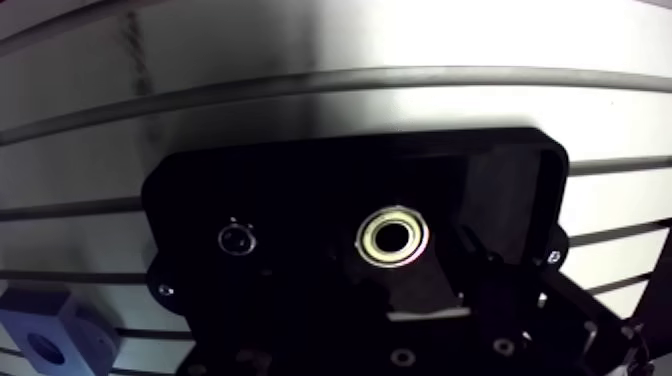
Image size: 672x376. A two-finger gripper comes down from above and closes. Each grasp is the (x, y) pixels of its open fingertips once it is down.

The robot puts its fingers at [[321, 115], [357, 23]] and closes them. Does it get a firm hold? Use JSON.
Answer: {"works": false, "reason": "misses"}

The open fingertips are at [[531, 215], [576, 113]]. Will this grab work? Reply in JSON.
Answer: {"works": false, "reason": "slips"}

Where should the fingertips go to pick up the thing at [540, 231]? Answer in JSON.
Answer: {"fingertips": [[460, 179], [501, 101]]}

